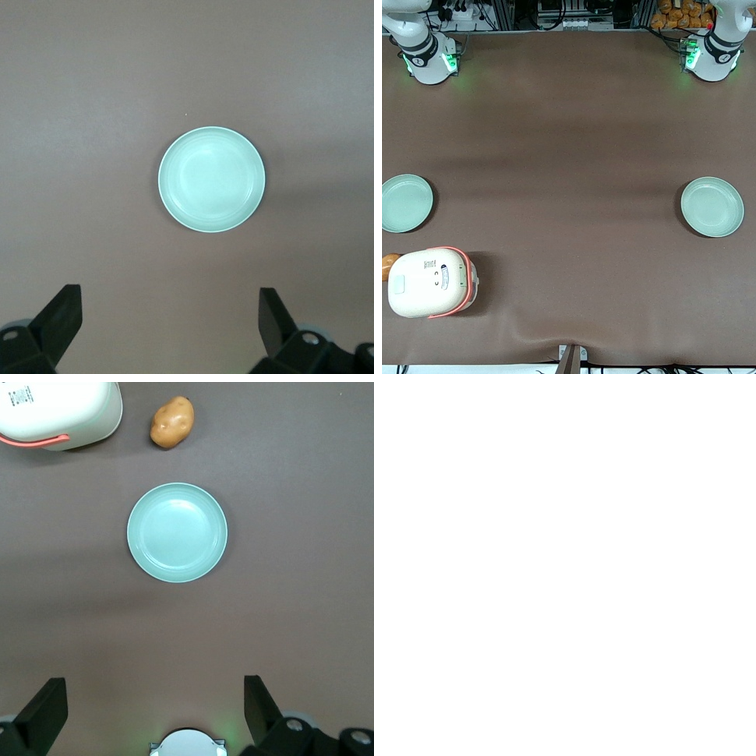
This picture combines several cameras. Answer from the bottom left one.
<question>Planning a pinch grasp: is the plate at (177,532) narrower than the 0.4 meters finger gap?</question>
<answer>yep</answer>
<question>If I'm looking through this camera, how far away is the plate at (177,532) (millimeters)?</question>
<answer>The plate at (177,532) sits about 618 millimeters away.</answer>
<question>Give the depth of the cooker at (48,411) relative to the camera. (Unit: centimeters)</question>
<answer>About 41 centimeters from the camera.</answer>
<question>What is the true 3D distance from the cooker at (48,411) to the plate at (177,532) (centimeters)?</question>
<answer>roughly 31 centimeters</answer>
